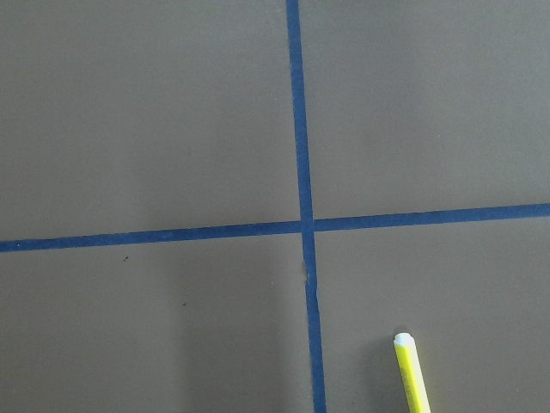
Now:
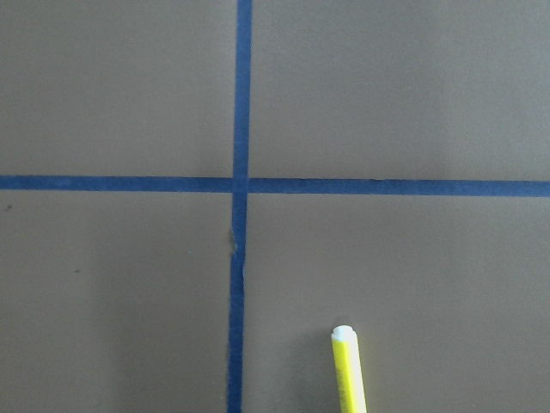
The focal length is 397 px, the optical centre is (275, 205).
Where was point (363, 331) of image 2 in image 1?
[419, 336]
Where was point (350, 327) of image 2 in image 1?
[408, 333]
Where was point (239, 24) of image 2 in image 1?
[295, 97]
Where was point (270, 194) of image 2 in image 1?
[332, 231]
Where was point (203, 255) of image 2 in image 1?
[282, 284]
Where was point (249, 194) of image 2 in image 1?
[315, 233]
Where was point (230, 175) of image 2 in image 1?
[298, 218]
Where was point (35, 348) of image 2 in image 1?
[156, 367]
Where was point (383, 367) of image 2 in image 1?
[438, 364]
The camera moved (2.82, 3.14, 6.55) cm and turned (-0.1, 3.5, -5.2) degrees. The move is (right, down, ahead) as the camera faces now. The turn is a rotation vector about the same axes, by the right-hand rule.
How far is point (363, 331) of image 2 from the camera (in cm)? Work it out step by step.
Same point in image 1: (419, 336)
Lens distortion: small
Without the rotation = (419, 336) rotated by (0.1, -3.5, 5.2) degrees = (380, 344)
Shift in x = 380 − 363 = 17 px
Pixels from centre = 380 − 275 = 105 px
Depth = (focal length × move right − pixels from centre × move ahead) / shift = (397 × 2.82 − 105 × 6.55) / 17 = (1119.54 − 687.75) / 17 = 431.79 / 17 = 25.4 cm
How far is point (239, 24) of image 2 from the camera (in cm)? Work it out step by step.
Same point in image 1: (295, 97)
Lens distortion: small
Without the rotation = (295, 97) rotated by (0.1, -3.5, 5.2) degrees = (280, 98)
Shift in y = 98 − 24 = 74 px
Pixels from centre = 98 − 205 = -107 px
Depth = (focal length × move down − pixels from centre × move ahead) / shift = (397 × 3.14 − (-107) × 6.55) / 74 = (1246.58 − (-700.85)) / 74 = 1947.43 / 74 = 26.3 cm
